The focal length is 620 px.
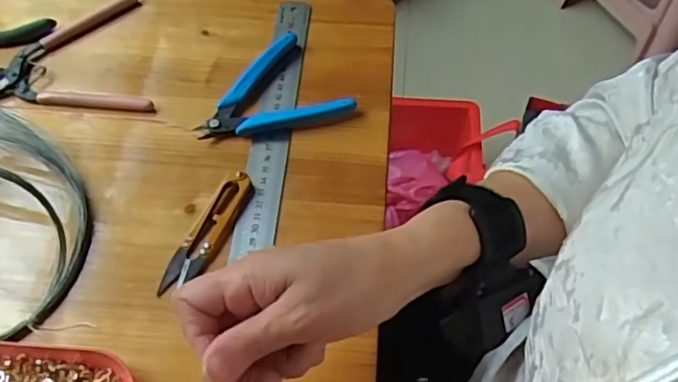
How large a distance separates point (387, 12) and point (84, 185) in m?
0.288

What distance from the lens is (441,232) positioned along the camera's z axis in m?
0.334

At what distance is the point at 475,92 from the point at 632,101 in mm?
1255

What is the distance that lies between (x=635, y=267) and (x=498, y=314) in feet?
0.413

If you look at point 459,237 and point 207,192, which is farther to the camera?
point 207,192

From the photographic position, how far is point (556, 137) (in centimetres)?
39.5

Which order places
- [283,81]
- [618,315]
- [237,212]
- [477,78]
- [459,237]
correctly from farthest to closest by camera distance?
[477,78]
[283,81]
[237,212]
[459,237]
[618,315]

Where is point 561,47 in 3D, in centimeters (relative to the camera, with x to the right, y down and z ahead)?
(55.1, -35.5, 154.4)

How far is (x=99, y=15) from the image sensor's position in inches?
21.65

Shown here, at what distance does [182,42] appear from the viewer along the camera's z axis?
1.744 feet

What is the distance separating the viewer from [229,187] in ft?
1.475

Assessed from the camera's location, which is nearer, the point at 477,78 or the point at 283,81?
the point at 283,81

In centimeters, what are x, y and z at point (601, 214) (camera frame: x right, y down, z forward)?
(11.0, 1.0, 26.1)

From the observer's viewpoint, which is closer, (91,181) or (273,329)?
(273,329)

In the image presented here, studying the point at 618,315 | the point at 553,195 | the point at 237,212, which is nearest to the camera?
the point at 618,315

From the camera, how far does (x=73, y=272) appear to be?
419mm

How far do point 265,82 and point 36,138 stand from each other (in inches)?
7.04

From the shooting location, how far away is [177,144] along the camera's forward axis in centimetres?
47.7

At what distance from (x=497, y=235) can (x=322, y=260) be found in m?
0.106

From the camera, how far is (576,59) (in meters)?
1.551

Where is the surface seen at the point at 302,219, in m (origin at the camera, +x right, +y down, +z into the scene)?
(-0.026, 0.020, 0.442)

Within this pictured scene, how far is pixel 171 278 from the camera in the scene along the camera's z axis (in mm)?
420

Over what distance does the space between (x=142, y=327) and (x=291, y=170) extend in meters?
0.153
